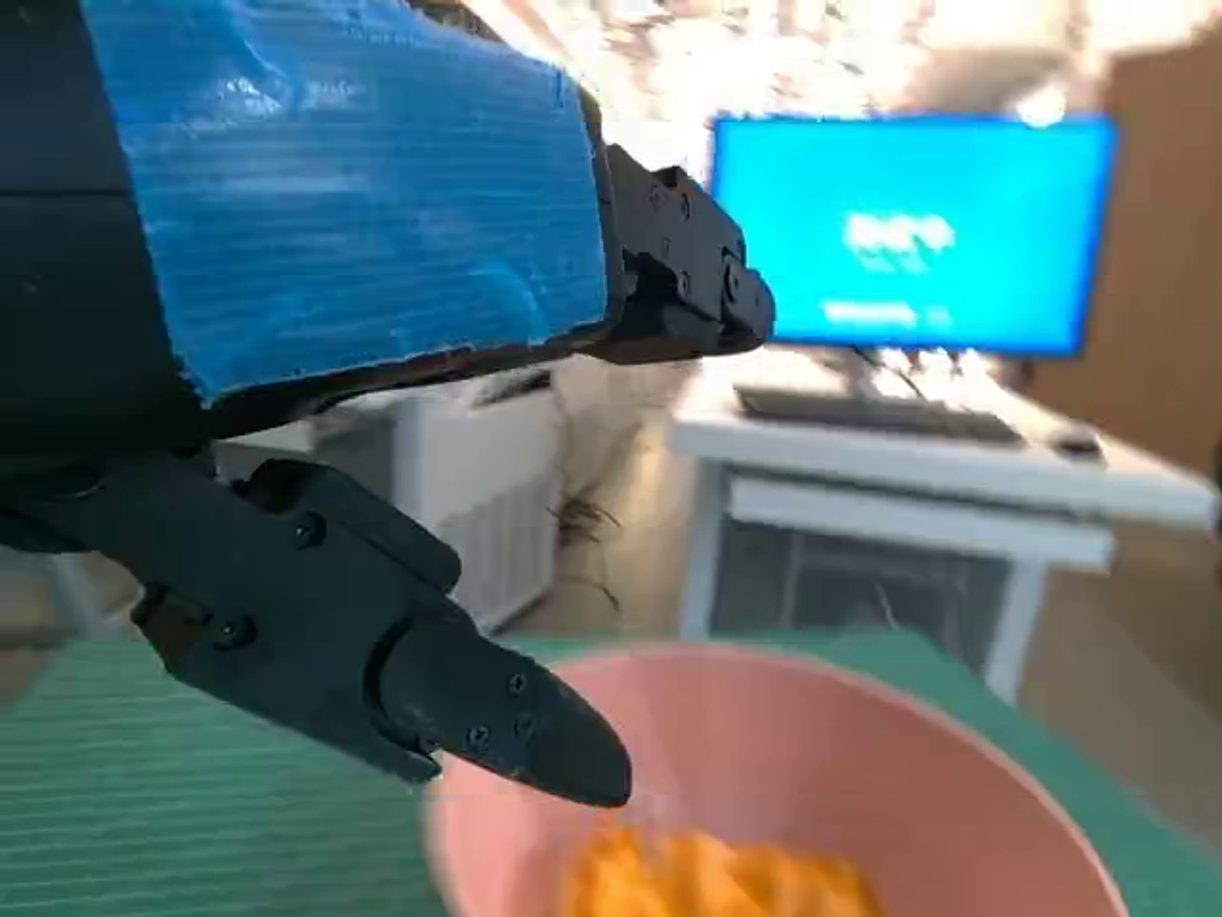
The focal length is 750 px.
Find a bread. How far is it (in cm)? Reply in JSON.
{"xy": [715, 883], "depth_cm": 23.8}
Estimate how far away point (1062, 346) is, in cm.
113.5
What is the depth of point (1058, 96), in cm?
491.8
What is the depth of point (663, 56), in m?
5.475
